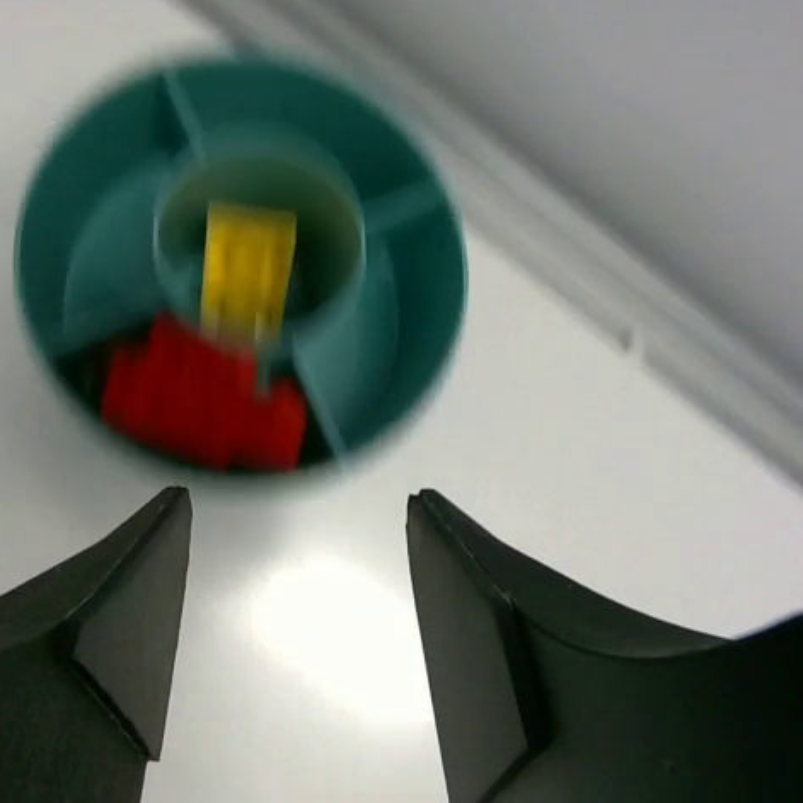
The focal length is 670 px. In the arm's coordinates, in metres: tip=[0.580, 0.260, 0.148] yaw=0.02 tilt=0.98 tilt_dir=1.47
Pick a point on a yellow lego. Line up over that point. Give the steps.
Yellow lego: at (251, 241)
Spot straight below the gripper: (260, 494)
Offset right in the picture ≈ -0.006 m
Offset up in the picture ≈ 0.076 m
Picture right, in the arm's axes = (cos(yaw), sin(yaw)) = (cos(0.02), sin(0.02)) = (1.000, 0.020)
Picture up, in the arm's axes = (-sin(yaw), cos(yaw)) = (-0.020, 1.000)
Move = offset right × picture right + offset up × picture up = -0.006 × (1.000, 0.020) + 0.076 × (-0.020, 1.000) = (-0.008, 0.076) m
Target = tip + move = (0.580, 0.260) + (-0.008, 0.076) = (0.572, 0.336) m
Distance to move = √((-0.008)² + 0.076²) = 0.076 m
Already lined up (within 0.02 m)? 0.076 ≥ 0.02, so no
